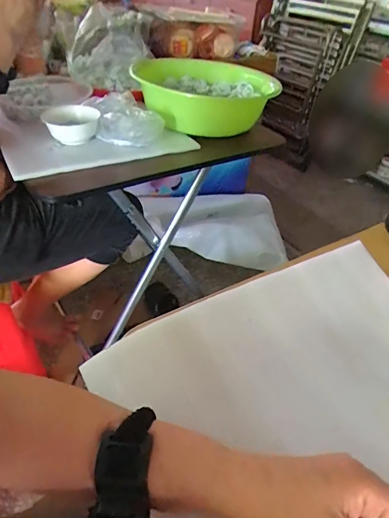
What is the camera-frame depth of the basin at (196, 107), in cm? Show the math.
Edges: (131, 76), (281, 84)
True span parallel to the image plane ~ 36.4 cm
Apparent span = sqrt((281 - 131)**2 + (84 - 76)**2) = 150 px
Focal length ~ 390 px
Depth = focal length * true span / apparent span = 390 * 36.4 / 150 = 94.6 cm
